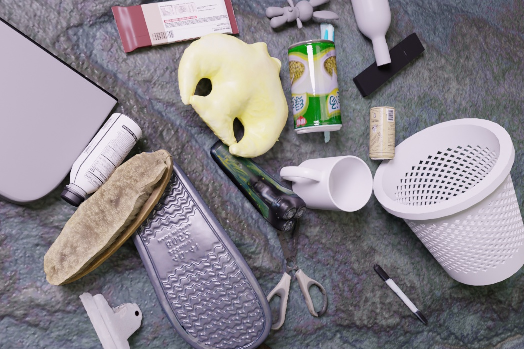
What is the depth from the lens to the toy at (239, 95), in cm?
59.3
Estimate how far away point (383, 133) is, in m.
0.695
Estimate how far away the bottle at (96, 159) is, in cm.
52.2
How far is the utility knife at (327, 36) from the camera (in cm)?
68.2
